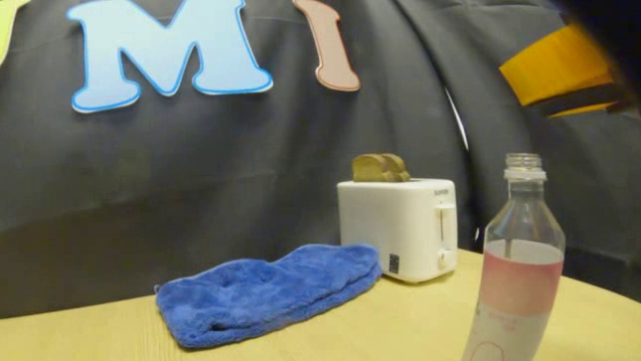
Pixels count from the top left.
Input: I'd like the distance from the camera to the white toaster seen at <398, 227>. Report lengths in cm. Number only.
Output: 48.1
Input: I'd like the distance from the camera to the rumpled blue towel seen at <263, 291>. Report lengths in cm. Number only.
Output: 42.4
Input: I'd like the distance from the camera to the point at <91, 53>. Report lengths in cm. Number only.
Output: 44.8
Input: I'd like the distance from the camera to the point at <210, 116>. Report lengths in cm. Number only.
Output: 54.9
Input: I'd like the distance from the camera to the point at <357, 270>. Report lengths in cm. Number only.
Output: 47.4
Input: I'd like the distance from the camera to the point at <229, 210>. Report lengths in cm. Number only.
Output: 55.1
